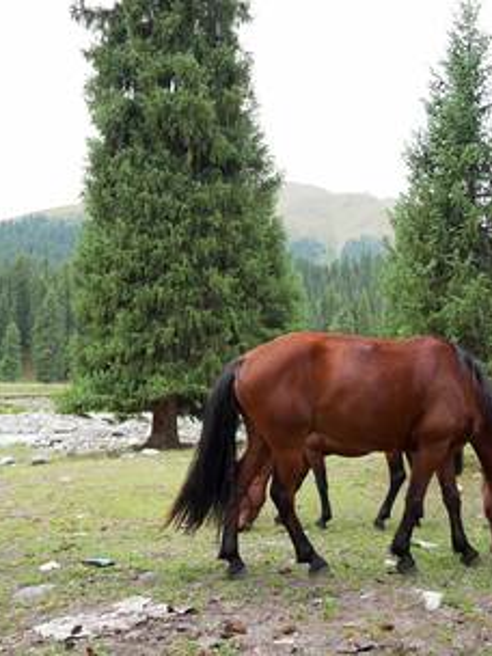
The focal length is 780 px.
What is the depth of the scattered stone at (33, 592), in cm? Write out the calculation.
Edges: (12, 595), (53, 589)
Real size ≈ 30.0 cm
Size in the image = sqrt((53 - 12)^2 + (595 - 589)^2) = 41 px
Depth = focal length * real size / size in the image = 780 * 30.0 / 41 = 570.7 cm
